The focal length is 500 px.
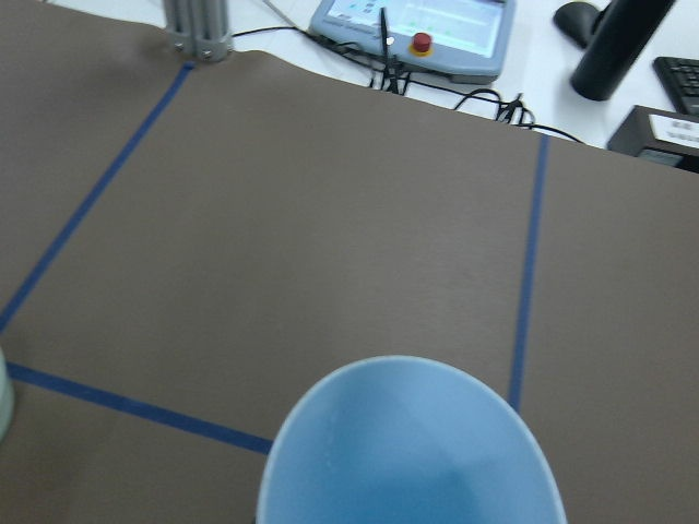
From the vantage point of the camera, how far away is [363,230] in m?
0.474

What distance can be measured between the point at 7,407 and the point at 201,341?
0.439 ft

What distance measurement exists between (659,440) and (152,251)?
1.422ft

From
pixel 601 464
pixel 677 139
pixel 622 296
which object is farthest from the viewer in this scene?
pixel 677 139

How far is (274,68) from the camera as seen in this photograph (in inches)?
24.06

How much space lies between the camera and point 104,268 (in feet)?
1.388

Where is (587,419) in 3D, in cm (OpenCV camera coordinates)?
(18.1, 12.2, 38.3)

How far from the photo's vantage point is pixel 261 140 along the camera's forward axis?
53.5 cm

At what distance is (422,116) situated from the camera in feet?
1.922

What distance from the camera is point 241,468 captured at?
339mm

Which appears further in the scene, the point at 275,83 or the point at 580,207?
the point at 275,83

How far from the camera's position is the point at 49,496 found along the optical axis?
1.044 feet

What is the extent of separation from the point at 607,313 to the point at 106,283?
1.410 feet

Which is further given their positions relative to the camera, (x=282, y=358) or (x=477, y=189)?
(x=477, y=189)

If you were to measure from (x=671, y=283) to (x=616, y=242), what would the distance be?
0.060 m

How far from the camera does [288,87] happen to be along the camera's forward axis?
23.30 inches

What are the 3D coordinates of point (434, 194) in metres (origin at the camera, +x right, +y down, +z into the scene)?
(0.086, -0.066, 0.512)

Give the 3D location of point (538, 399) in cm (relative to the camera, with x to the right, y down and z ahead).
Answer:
(14.6, 10.7, 38.9)

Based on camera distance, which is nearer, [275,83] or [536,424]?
[536,424]

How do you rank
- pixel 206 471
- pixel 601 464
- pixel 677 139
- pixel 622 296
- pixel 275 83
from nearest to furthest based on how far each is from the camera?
1. pixel 206 471
2. pixel 601 464
3. pixel 622 296
4. pixel 275 83
5. pixel 677 139

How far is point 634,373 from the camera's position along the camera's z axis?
16.15 inches

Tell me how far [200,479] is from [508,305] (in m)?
0.281

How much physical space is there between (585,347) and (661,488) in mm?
113
